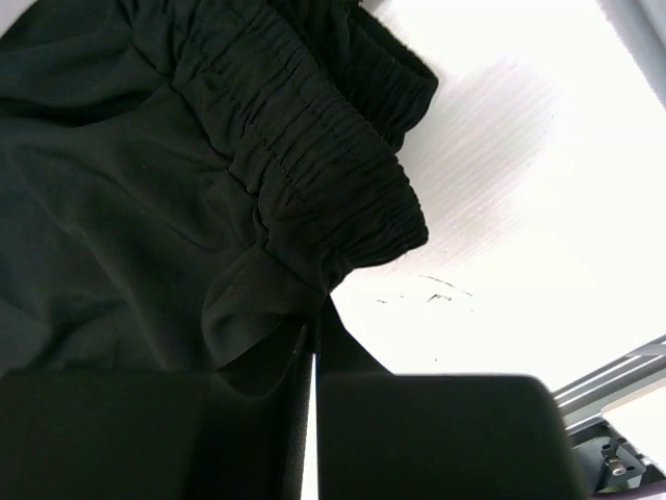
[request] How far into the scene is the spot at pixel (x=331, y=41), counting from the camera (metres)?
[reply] 0.17 m
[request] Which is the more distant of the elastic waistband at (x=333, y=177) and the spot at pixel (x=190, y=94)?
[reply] The spot at pixel (x=190, y=94)
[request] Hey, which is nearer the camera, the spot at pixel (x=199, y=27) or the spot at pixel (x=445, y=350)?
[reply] The spot at pixel (x=199, y=27)
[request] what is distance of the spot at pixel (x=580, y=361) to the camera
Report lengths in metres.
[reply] 0.28 m
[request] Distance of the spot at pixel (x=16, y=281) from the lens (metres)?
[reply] 0.23 m
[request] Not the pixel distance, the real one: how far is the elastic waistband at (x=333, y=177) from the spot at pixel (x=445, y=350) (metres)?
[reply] 0.17 m
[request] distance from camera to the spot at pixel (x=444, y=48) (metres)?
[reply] 0.18 m
